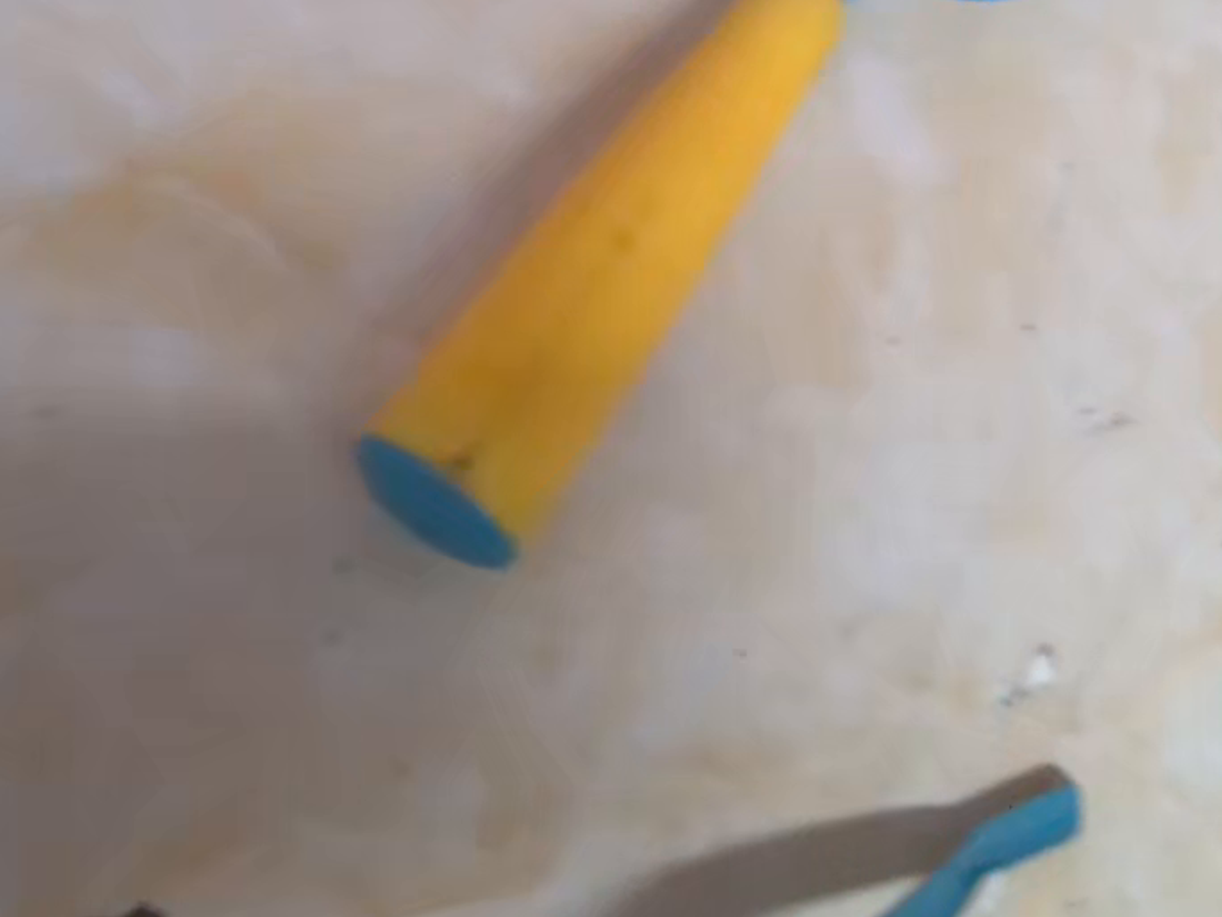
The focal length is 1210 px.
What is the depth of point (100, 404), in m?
0.154
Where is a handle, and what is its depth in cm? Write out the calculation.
Position in the image: (483, 435)
Opposite edges: (554, 202), (683, 302)
Size in the image = sqrt((683 - 554)^2 + (302 - 202)^2) = 163 px
Physical size: about 2.2 cm
Distance = focal length * physical size / size in the image = 1210 * 2.2 / 163 = 16.3 cm
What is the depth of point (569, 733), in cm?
16.9
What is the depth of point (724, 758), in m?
0.177
